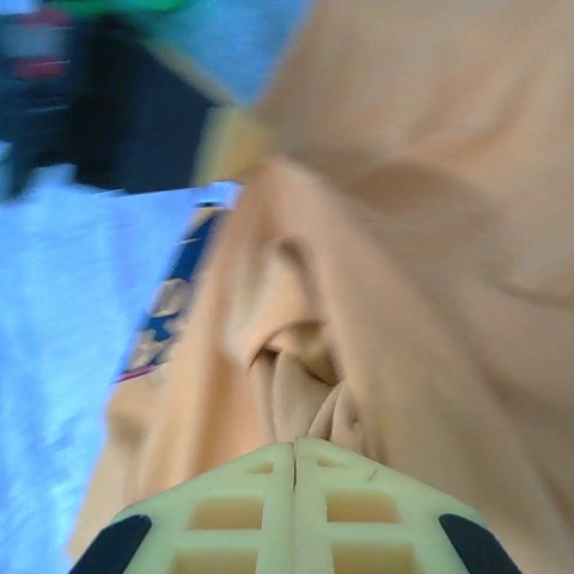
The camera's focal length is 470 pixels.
| the graphic near (163, 323) depth along approach from the fingertips (inches) | 6.7 |
| the fabric near (480, 239) relative to gripper (inches; count right and down and forward as positive) | (3.4, 0.0, 5.2) |
| the graphic near (163, 323) sideways distance from gripper (inches; positive means right) | -3.0 |
